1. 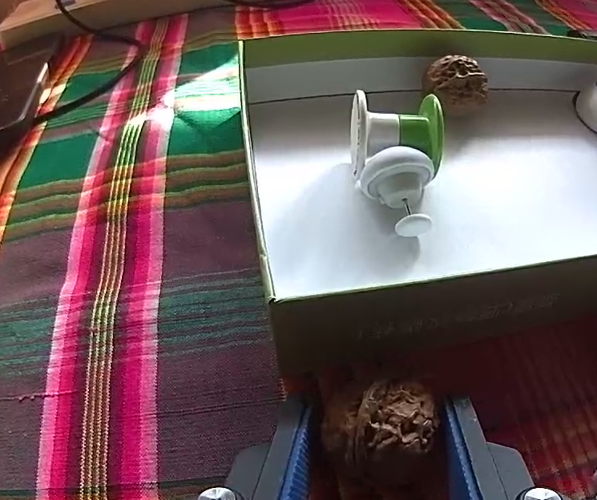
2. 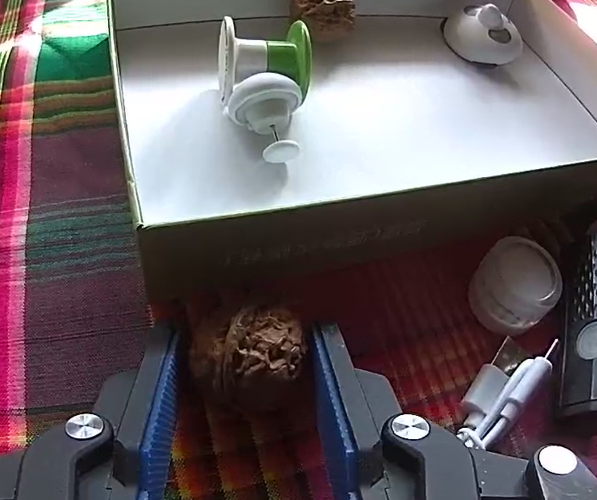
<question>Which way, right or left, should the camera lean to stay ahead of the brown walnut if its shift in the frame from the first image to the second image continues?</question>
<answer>left</answer>
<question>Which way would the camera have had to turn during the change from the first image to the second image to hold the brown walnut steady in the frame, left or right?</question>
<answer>left</answer>
